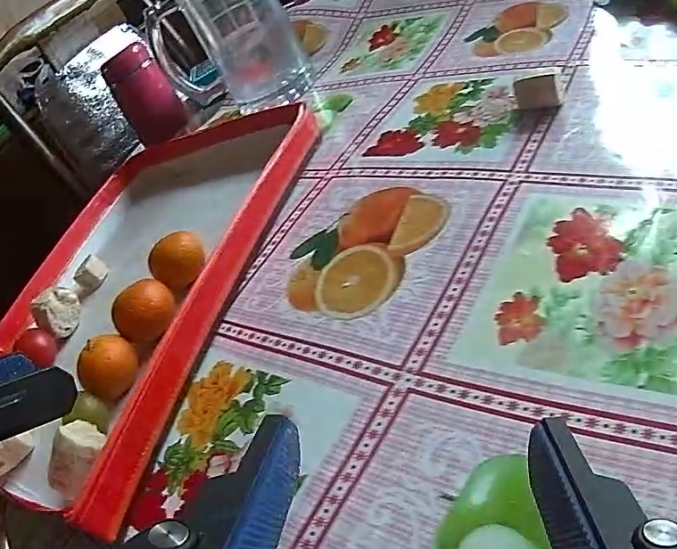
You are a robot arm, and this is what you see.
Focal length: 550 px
From this vantage point, how far off is the point at (356, 540)? Reply in plain English.
Answer: Its depth is about 16.5 cm.
How much distance separates the camera from the point at (107, 328)? Reply in plain English.
Answer: Roughly 33.1 cm from the viewpoint.
Please determine how far apart the point at (356, 540) and the point at (327, 207) are. Reply in plain English.
Answer: About 19.7 cm.
How far do you reckon the point at (612, 44) is from the point at (23, 122)? Reply in plain English.
Answer: It's about 80.6 cm.
When you look at this photo, can you tell me which of the two, the point at (138, 548) or the point at (327, 207), is positioned farther away from the camera that took it? Reply in plain English.
Answer: The point at (327, 207), by depth.
What's the 3D distance the point at (107, 328) to the point at (356, 20)? Reply in plain English.
Answer: 38.7 cm or so.
What's nearer the camera in this picture, the point at (612, 44) or the point at (23, 122)? Reply in plain English.
Answer: The point at (612, 44) is closest.
How far from the camera would you say the point at (356, 20) is? Reply in plain English.
Answer: Roughly 52.4 cm from the viewpoint.
